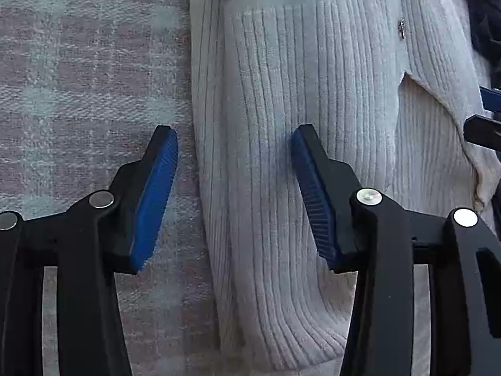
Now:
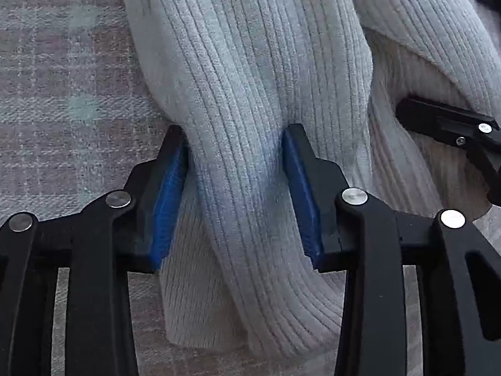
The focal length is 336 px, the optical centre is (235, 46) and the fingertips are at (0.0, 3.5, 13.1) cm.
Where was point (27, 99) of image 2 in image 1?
[102, 95]
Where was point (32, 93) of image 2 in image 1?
[108, 89]
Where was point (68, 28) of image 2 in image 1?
[151, 26]
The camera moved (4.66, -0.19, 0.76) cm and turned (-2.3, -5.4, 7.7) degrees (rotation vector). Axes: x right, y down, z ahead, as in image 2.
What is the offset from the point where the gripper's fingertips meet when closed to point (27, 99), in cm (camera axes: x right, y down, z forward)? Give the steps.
Match in image 1: (102, 95)
Lens distortion: too large to triangulate
Depth ~ 11.2 cm
Right of the camera ~ -8.2 cm
Down from the camera ~ 2.1 cm
Offset = (right, down, depth) - fingertips = (-8.2, 2.1, 11.2) - (0.0, 3.5, 13.1) = (-8.2, -1.4, -1.9) cm
Is that point where the fingertips would close? no
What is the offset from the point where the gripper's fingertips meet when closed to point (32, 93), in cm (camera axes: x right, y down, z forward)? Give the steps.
Match in image 1: (108, 89)
Lens distortion: too large to triangulate
Depth ~ 11.4 cm
Right of the camera ~ -8.0 cm
Down from the camera ~ 1.9 cm
Offset = (right, down, depth) - fingertips = (-8.0, 1.9, 11.4) - (0.0, 3.5, 13.1) = (-8.0, -1.6, -1.7) cm
Is that point where the fingertips would close? no
